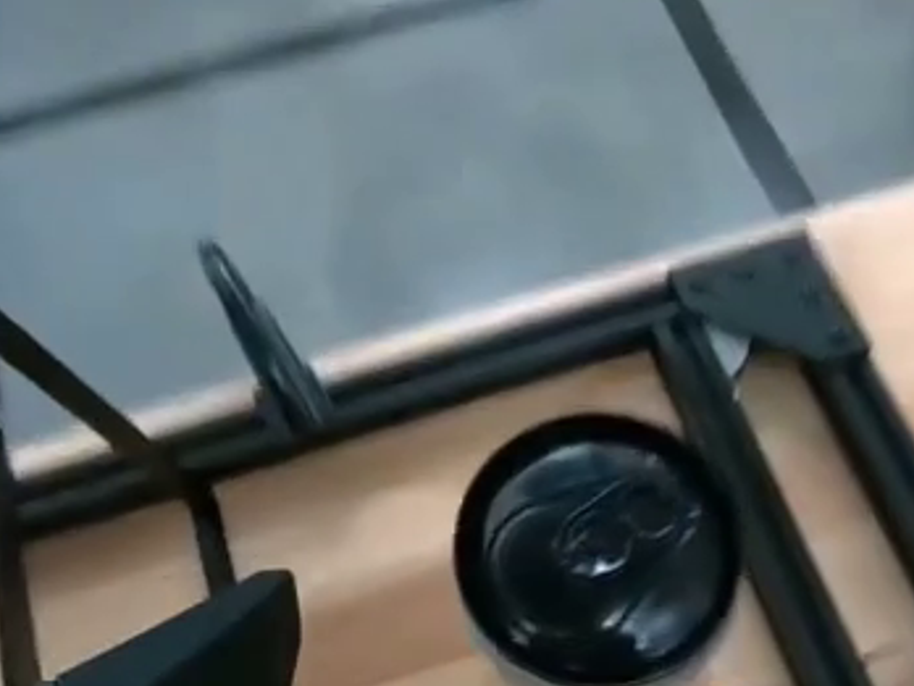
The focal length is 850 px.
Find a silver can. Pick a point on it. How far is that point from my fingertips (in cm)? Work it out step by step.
Where the fingertips would meet: at (634, 605), depth ≈ 10.9 cm
Silver can: at (597, 553), depth ≈ 16.3 cm
Ahead = object depth - fingertip depth = 16.3 - 10.9 = 5.4 cm
Right of the fingertips ≈ -0.2 cm
Down from the fingertips ≈ -0.1 cm
Total distance = sqrt(ahead^2 + right^2 + down^2) = sqrt(5.4^2 + (-0.2)^2 + (-0.1)^2) = 5.4 cm
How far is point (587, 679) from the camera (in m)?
0.153
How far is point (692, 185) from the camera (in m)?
1.516
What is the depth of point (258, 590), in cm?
9.7
